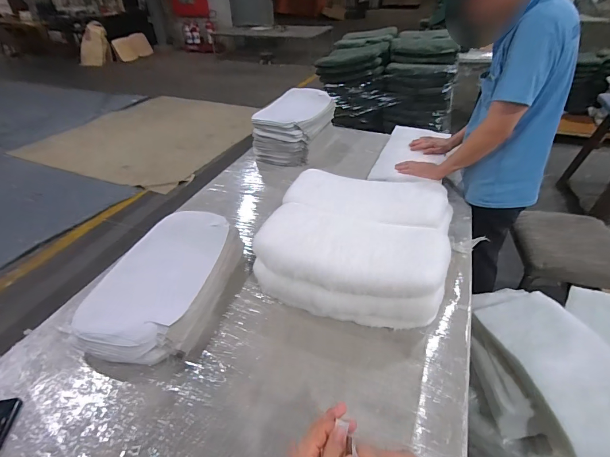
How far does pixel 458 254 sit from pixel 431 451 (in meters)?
0.543

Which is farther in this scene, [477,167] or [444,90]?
[444,90]

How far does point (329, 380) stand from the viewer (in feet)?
2.395

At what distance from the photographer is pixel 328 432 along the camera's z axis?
1.489 feet

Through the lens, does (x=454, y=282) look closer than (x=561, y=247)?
Yes

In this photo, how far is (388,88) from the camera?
2308mm

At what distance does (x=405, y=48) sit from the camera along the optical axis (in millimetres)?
2266

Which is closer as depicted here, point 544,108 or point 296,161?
point 544,108

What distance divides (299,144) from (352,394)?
40.98 inches

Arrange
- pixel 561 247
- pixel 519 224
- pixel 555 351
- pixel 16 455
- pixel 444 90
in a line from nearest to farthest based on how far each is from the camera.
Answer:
pixel 16 455 < pixel 555 351 < pixel 561 247 < pixel 519 224 < pixel 444 90

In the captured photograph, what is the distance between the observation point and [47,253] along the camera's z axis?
7.340 feet

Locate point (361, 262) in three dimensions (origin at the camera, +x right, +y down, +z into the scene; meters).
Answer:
(0.128, 0.078, 0.787)

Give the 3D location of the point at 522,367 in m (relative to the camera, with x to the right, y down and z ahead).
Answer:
(0.632, 0.403, 0.999)

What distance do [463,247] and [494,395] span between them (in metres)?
0.483

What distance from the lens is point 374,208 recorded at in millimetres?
935

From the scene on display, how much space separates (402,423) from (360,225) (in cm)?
44.6

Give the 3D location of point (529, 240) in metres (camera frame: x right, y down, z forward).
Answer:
(1.003, 0.053, 1.531)

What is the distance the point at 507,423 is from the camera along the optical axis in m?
1.059

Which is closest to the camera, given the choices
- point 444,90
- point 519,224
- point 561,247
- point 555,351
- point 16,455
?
point 16,455

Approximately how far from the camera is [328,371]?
74.6 centimetres

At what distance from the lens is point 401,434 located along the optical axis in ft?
2.113

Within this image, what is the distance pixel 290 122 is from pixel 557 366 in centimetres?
122.2

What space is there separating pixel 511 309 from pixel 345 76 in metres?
1.871
